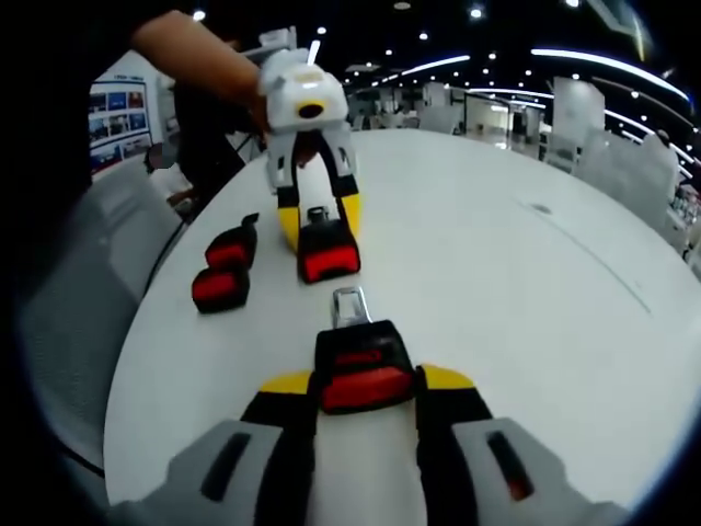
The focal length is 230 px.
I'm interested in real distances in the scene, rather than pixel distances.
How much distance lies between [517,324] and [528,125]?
6.25m

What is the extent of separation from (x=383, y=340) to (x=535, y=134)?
621.0cm

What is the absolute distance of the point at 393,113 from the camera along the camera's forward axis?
5029mm

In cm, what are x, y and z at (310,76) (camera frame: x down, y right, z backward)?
(-16.5, -4.1, -14.4)

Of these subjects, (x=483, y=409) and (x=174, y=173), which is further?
(x=174, y=173)

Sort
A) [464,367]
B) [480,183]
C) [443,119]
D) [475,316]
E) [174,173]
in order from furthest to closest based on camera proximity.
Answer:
[443,119]
[174,173]
[480,183]
[475,316]
[464,367]

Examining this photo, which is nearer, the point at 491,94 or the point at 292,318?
the point at 292,318

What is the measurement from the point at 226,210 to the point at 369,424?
1.401 ft

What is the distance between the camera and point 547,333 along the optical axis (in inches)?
5.01

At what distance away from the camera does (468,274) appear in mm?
190

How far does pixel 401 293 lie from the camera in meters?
0.18

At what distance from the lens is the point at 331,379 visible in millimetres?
100

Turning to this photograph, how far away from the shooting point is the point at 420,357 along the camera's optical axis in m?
0.13

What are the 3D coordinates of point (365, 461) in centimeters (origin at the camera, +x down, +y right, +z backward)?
(9.6, 0.3, -8.6)

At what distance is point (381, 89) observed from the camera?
4.88 metres

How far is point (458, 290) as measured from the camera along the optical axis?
17.5 centimetres

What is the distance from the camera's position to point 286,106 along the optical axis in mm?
154

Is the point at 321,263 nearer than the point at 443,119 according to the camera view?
Yes

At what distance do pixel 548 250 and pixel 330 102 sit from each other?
11.11 inches

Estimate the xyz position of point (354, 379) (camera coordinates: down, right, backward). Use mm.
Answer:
(52, -2, -100)

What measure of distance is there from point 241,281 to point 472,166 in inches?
23.00

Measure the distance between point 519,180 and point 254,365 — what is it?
608 mm

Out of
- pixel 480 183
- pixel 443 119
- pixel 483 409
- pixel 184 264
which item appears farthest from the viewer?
pixel 443 119
